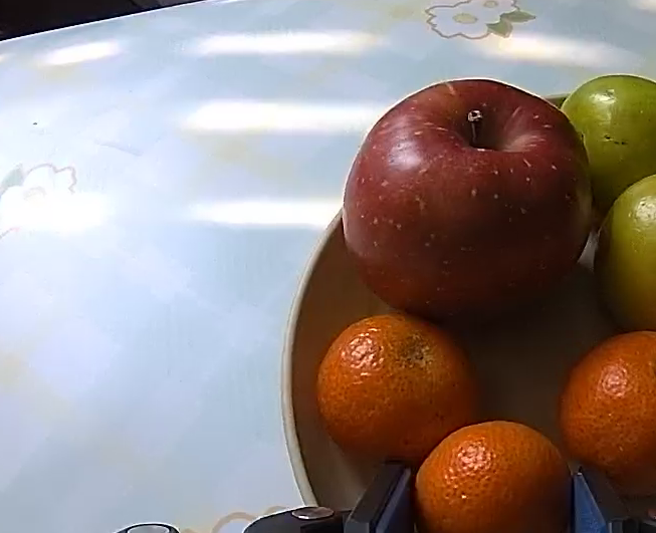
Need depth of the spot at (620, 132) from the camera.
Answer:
Approximately 19.3 centimeters
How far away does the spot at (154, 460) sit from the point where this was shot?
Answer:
Approximately 19.3 centimeters
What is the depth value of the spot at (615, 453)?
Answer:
Approximately 15.1 centimeters
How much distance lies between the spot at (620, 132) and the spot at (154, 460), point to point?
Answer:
Approximately 15.5 centimeters
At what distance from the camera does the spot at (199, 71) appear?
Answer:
Approximately 30.0 centimeters
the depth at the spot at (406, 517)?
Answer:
Approximately 13.4 centimeters
